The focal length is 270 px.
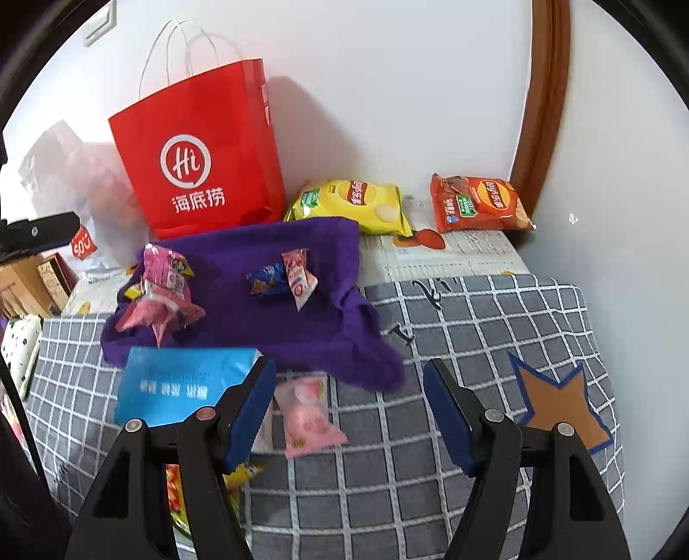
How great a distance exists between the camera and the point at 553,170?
0.354 m

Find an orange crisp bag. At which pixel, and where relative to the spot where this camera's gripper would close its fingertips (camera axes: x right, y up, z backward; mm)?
(478, 204), offset (219, 186, -268)

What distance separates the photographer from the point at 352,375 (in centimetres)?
23.9

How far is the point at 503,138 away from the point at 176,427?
590mm

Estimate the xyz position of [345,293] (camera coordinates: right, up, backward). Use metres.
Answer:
(-0.005, -0.001, -0.267)

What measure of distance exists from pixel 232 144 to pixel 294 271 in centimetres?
18.4

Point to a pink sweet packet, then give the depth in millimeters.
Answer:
(308, 418), 203 millimeters

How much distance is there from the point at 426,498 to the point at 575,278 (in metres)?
0.429

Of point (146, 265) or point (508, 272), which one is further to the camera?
point (508, 272)

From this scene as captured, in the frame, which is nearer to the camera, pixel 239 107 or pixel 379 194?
pixel 239 107

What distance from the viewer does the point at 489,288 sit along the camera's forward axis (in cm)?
31.0

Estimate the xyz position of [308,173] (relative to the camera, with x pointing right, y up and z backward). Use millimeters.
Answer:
(-72, 209, -430)

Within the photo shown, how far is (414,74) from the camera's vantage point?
308 mm

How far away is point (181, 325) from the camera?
0.264 metres

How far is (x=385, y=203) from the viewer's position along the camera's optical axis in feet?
1.286

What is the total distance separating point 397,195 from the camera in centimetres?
41.2

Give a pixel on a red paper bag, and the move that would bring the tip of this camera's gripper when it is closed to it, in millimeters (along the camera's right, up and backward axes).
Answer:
(194, 150), offset (-207, 224, -142)

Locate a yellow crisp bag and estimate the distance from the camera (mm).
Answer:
[358, 204], 388 mm

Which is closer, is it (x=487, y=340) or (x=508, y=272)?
(x=487, y=340)

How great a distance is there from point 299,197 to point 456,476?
408mm

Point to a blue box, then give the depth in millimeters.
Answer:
(181, 387), 178 millimeters

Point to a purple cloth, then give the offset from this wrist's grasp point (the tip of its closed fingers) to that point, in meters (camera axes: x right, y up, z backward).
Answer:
(302, 327), offset (-0.052, -0.001, -0.148)

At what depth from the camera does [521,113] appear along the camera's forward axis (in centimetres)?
34.3
